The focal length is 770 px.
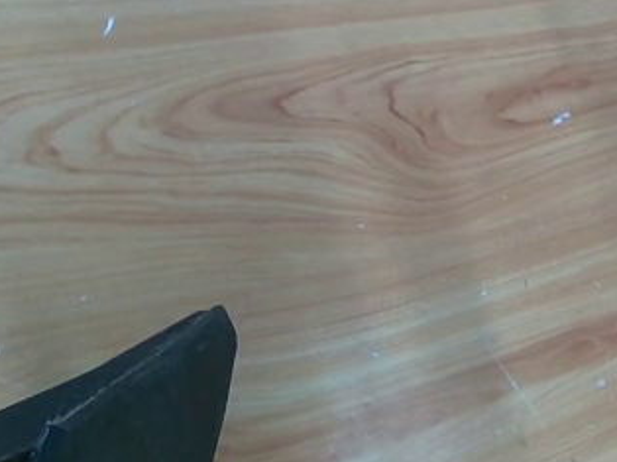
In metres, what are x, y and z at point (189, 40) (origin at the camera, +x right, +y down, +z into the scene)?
(-0.038, -0.062, 0.260)

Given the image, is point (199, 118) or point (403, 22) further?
point (403, 22)

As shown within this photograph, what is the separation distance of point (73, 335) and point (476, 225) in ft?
0.443

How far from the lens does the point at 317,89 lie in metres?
0.267

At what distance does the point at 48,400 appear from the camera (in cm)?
10.9

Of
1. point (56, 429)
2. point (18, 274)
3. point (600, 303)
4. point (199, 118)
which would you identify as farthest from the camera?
point (600, 303)

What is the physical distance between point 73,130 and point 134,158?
0.062 ft

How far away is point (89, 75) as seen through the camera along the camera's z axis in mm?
249

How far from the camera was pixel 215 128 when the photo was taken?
255mm

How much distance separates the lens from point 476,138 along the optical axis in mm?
279

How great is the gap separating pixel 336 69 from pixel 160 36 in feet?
0.193

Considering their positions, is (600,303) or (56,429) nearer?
(56,429)

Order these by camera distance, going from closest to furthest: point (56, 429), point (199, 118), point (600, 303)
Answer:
point (56, 429)
point (199, 118)
point (600, 303)

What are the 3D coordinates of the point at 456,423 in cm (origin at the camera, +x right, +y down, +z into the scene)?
(4.9, 6.4, 25.1)

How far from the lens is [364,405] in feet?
0.804

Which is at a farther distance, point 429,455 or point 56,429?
point 429,455

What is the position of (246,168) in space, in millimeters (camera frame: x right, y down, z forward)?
(-19, -20, 254)

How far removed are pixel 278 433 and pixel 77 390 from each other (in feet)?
0.433

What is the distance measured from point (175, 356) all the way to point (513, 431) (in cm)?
16.3

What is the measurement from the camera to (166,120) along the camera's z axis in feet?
0.826

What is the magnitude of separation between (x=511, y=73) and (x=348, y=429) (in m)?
0.147

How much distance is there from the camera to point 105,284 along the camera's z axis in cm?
23.6

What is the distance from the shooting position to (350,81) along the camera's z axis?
27.1cm
